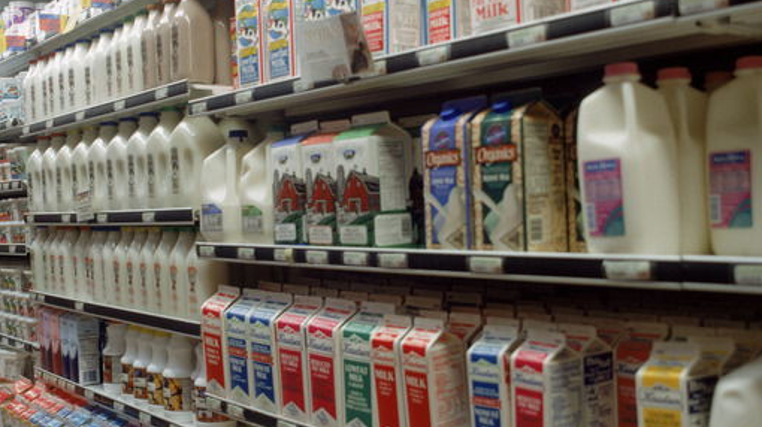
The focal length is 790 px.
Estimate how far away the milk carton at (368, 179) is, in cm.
213.1
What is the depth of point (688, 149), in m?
1.56
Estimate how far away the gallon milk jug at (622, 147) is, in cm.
151.6
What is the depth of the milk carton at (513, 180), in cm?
175.0
